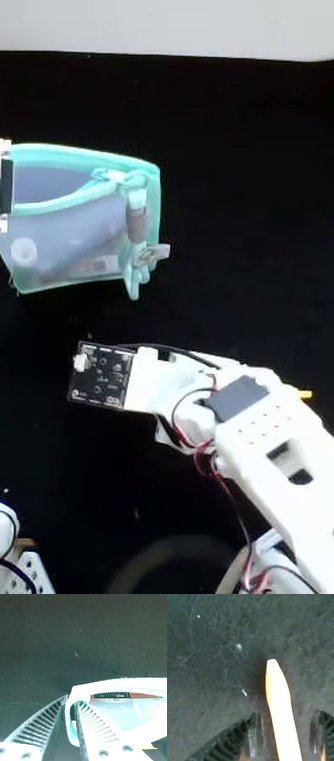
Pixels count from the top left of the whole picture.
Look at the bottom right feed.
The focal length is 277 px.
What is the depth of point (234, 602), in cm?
13.0
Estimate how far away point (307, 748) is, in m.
0.157
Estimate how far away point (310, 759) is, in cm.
15.9
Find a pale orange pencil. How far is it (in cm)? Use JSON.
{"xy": [278, 690], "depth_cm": 13.6}
